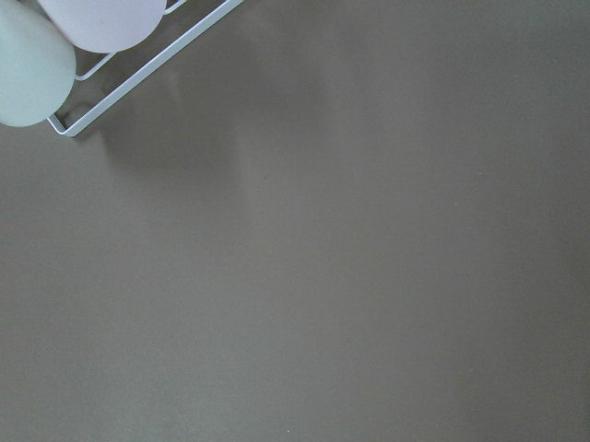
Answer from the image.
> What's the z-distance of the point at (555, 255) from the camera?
13.3in.
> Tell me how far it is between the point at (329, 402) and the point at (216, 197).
7.7in.
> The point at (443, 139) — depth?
13.4in.
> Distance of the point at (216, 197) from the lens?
14.1in.
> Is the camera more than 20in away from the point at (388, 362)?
No.
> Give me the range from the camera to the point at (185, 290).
14.3in.
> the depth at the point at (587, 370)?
13.4in.
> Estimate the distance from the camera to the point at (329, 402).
14.1in.
